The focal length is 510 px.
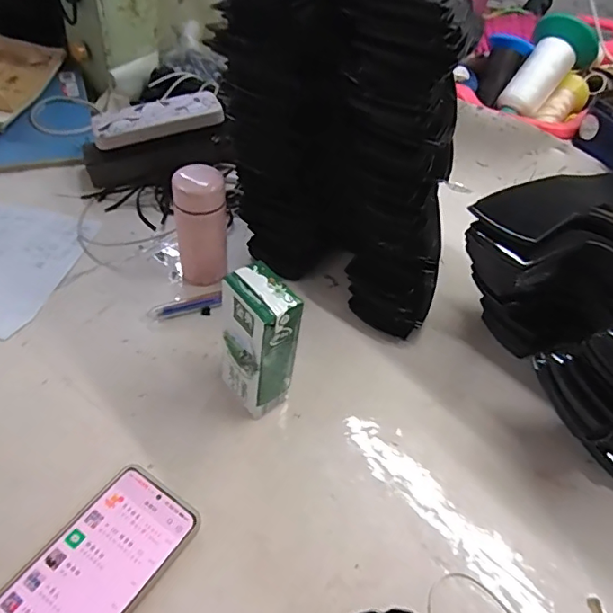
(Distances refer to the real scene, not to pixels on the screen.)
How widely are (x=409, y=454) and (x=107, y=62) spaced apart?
675mm

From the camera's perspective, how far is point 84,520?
367 millimetres

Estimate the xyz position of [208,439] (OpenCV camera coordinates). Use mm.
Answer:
(-83, 113, 432)

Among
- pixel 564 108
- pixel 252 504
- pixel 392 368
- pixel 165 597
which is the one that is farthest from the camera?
pixel 564 108

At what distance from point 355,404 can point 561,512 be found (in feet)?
0.616

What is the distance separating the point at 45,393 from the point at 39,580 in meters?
0.155

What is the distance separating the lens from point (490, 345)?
0.533 metres

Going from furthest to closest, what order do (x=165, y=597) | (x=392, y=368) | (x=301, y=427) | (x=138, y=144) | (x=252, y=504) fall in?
1. (x=138, y=144)
2. (x=392, y=368)
3. (x=301, y=427)
4. (x=252, y=504)
5. (x=165, y=597)

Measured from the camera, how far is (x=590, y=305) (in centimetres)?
44.1

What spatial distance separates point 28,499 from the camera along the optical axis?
1.250ft

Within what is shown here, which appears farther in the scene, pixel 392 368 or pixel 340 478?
pixel 392 368

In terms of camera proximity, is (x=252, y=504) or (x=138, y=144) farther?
(x=138, y=144)

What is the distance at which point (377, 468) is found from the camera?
424 mm

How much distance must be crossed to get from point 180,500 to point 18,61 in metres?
0.691

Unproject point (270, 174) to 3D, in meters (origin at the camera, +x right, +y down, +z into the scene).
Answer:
(-0.039, -0.143, 0.551)

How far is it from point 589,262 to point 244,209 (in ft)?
1.139

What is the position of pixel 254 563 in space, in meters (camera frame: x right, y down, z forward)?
(-0.038, 0.188, 0.371)

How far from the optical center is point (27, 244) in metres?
0.559

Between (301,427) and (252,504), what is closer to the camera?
(252,504)

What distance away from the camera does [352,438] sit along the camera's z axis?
1.439 ft

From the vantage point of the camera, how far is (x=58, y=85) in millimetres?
738

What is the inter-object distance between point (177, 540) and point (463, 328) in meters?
0.349

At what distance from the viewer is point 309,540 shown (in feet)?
1.260
